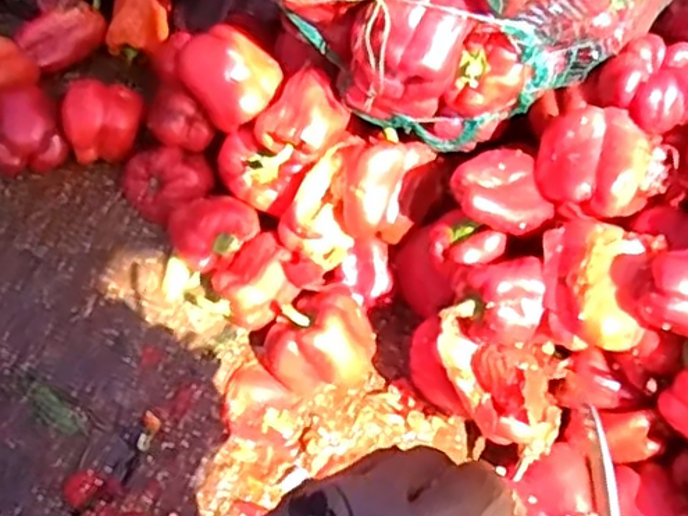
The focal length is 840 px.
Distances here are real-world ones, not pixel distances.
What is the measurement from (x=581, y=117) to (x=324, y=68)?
24.7cm

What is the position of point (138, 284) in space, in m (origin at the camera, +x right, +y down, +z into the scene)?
(-0.221, 0.029, 0.887)

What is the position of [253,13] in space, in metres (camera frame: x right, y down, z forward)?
(-0.106, -0.284, 0.985)

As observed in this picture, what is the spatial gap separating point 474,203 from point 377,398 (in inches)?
8.76

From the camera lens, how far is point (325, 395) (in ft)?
2.68

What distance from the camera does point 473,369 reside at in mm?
742

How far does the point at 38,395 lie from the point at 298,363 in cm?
26.0

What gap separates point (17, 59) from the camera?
38.71 inches

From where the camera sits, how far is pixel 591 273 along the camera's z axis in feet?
2.27

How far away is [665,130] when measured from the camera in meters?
0.75

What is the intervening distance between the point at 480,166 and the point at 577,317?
0.538 ft

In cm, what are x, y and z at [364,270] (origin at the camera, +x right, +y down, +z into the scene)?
(2.0, 1.4, 85.0)

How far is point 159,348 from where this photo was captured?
84.7 centimetres

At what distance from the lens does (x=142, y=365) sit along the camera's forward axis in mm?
834

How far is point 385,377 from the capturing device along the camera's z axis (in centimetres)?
84.8

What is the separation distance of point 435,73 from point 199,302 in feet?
1.12

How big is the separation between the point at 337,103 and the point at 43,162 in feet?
1.15

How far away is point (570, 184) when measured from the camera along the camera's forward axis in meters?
0.74
